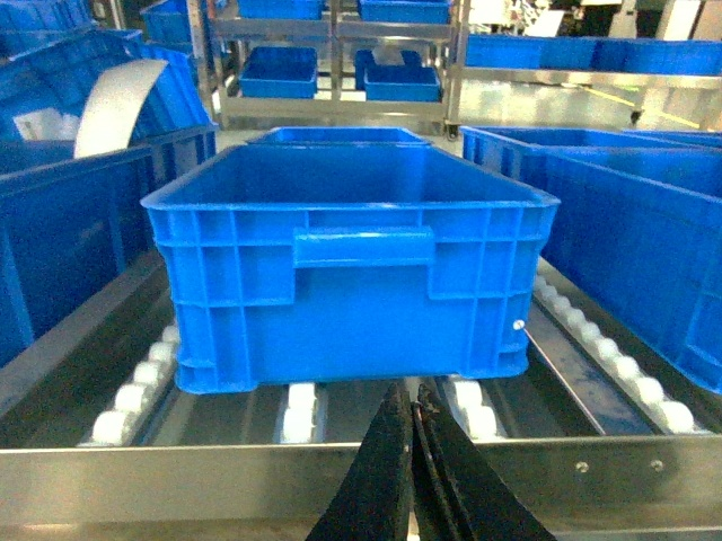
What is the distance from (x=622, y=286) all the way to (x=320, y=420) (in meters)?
0.372

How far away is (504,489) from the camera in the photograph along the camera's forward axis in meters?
0.070

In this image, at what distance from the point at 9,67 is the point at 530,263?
0.795 m

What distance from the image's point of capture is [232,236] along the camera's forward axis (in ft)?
1.062

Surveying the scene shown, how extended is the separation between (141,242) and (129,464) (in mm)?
452

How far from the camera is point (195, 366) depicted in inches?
14.39

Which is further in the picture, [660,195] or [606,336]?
[606,336]

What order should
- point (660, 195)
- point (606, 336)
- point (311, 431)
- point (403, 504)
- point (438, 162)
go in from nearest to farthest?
1. point (403, 504)
2. point (311, 431)
3. point (660, 195)
4. point (606, 336)
5. point (438, 162)

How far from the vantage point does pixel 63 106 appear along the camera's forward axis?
71.0 centimetres

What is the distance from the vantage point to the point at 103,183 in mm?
550

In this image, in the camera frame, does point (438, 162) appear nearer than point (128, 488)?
No

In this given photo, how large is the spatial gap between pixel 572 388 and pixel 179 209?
329 mm

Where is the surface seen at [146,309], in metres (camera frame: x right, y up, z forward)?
(-0.278, -0.035, 0.558)

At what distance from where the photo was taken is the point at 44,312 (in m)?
0.446

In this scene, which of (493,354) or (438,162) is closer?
(493,354)

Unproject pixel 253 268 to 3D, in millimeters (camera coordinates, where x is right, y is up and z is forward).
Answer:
(-88, 9, 339)

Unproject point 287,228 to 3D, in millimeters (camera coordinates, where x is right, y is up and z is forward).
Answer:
(-60, 38, 326)

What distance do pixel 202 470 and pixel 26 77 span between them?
28.07 inches

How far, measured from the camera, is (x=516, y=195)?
415mm

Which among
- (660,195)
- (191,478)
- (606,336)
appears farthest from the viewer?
(606,336)

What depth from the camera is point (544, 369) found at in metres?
0.407

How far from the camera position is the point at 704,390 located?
17.62 inches

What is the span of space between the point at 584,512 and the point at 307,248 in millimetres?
289
